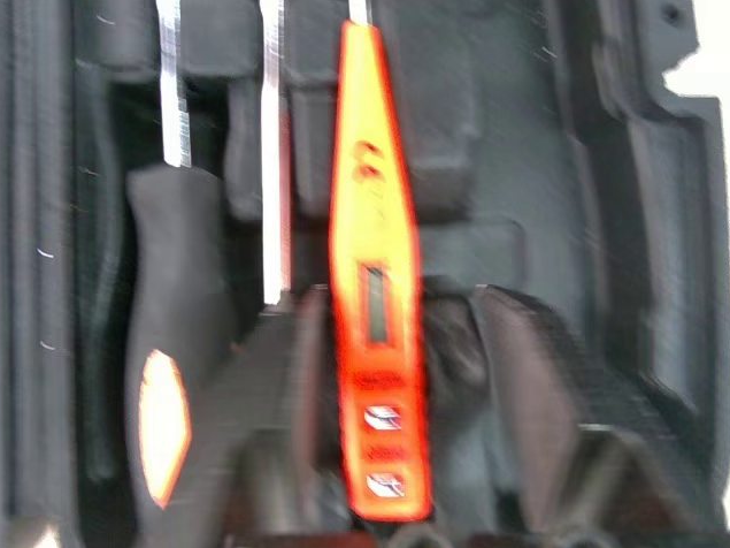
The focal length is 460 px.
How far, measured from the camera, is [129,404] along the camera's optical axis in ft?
0.31

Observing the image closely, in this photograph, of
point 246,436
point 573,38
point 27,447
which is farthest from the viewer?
point 573,38

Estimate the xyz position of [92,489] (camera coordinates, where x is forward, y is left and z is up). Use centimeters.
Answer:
(9.1, 5.5, -4.4)

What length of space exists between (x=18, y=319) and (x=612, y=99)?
0.14 meters

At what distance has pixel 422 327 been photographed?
0.327ft

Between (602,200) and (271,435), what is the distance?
0.321 feet

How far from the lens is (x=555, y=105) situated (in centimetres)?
12.0

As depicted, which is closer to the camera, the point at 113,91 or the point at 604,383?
the point at 604,383

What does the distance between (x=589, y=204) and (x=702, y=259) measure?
1.12 inches

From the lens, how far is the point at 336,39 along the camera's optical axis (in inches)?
4.02

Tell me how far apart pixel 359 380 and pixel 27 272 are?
0.07 meters

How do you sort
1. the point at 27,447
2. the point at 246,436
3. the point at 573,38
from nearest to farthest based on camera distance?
the point at 246,436 < the point at 27,447 < the point at 573,38

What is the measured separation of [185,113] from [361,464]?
86 millimetres

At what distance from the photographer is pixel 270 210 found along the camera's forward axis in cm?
10.1

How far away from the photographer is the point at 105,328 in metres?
0.10

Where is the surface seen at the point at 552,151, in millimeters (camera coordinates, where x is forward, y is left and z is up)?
(119, -49, 32)

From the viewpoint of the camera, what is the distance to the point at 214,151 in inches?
4.12

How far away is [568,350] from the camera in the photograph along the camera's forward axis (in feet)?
0.27

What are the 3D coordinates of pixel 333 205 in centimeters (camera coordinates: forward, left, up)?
(10.2, 0.7, 1.5)

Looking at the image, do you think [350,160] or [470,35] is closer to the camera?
[350,160]

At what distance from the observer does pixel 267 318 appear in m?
0.10

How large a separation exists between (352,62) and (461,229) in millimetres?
48

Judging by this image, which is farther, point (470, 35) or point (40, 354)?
point (470, 35)
